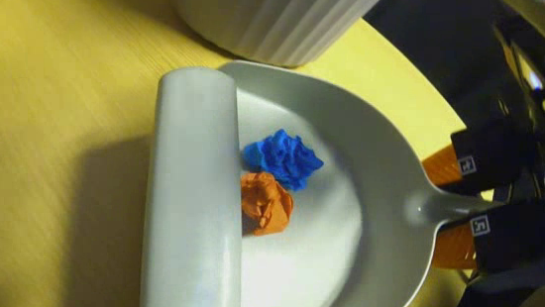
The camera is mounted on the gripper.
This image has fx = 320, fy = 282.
Q: Looking at this photo, what's the depth of the point at (253, 260)? A rough figure will do.
A: 0.18 m
Q: Check which of the point at (110, 183) and the point at (207, 100) is farther from the camera.
A: the point at (110, 183)
Q: How far away does the point at (417, 173) sit from the point where this was shot? A rough figure will do.
A: 0.20 m
Q: i need the depth for the point at (394, 174)
A rough figure will do.
A: 0.22 m
Q: Along the viewing direction, how far away is the point at (378, 286)? A rough figure will do.
A: 0.19 m
Q: For this image, determine the depth of the point at (182, 172). A rough figure will do.
A: 0.10 m
